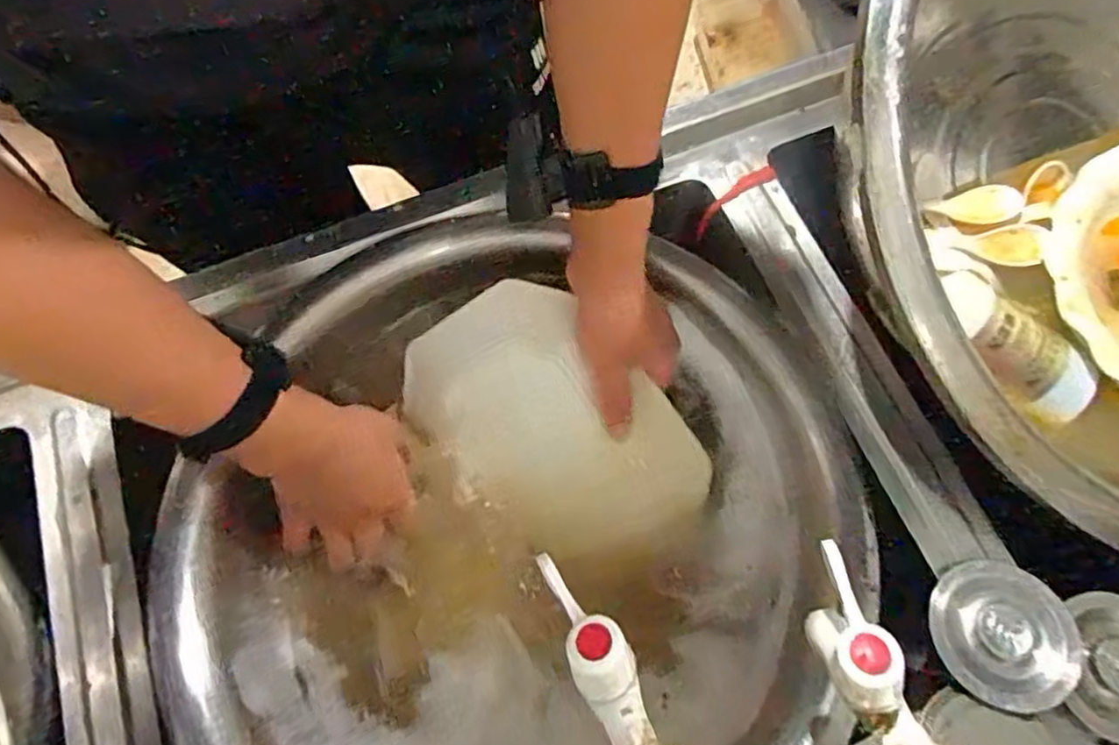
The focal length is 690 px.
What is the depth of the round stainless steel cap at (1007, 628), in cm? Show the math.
Edge pixels: (931, 638), (1081, 638)
Actual span ≈ 9.5 cm
Span in pixels = 1081 − 931 = 150 px
Depth = focal length × actual span ÷ span in pixels = 690 × 9.5 ÷ 150 = 43.7 cm
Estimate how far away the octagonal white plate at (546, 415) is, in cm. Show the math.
Edge pixels: (446, 316), (664, 542)
Actual span ≈ 24.3 cm
Span in pixels = √((664 − 446)² + (542 − 316)²) = 314 px
Depth = focal length × actual span ÷ span in pixels = 690 × 24.3 ÷ 314 = 53.4 cm
